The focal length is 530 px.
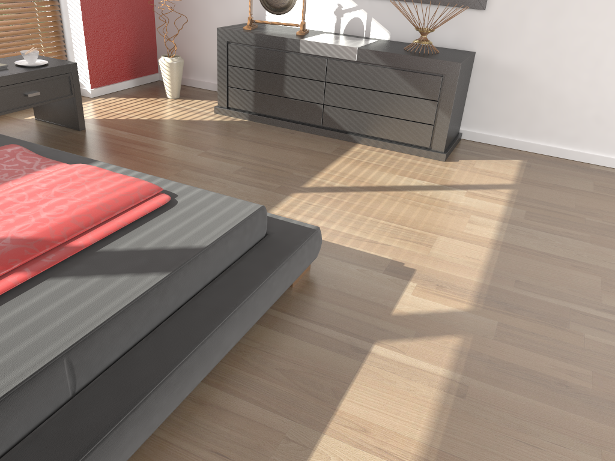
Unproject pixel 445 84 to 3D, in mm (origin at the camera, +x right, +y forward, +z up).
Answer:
(833, 3205, 877)

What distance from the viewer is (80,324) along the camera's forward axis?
4.19 ft

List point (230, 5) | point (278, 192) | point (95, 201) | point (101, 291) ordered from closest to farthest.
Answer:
point (101, 291)
point (95, 201)
point (278, 192)
point (230, 5)

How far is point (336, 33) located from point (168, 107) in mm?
1373

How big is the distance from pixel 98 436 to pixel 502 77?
11.0ft

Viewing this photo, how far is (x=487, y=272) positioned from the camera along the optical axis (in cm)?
221

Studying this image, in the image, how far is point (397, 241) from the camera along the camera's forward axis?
241 cm

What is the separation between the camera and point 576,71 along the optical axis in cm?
337

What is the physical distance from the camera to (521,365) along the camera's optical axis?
172 centimetres

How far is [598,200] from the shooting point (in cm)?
298

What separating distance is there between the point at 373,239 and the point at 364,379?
2.93ft

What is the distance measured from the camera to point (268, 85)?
3.72m

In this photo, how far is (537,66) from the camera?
11.3 feet

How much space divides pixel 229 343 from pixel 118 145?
2089 millimetres

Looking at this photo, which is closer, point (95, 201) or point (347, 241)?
point (95, 201)

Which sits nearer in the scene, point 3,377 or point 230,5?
point 3,377

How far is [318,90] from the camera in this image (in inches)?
141

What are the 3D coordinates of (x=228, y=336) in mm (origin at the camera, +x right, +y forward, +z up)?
(-230, 1554, -309)

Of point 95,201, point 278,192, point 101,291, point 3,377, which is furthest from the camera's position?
point 278,192

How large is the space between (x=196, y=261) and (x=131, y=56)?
3.42 m

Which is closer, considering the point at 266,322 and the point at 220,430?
the point at 220,430

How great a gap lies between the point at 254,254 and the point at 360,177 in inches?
53.0

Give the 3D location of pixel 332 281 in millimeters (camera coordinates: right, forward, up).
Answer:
(97, 2076, -200)
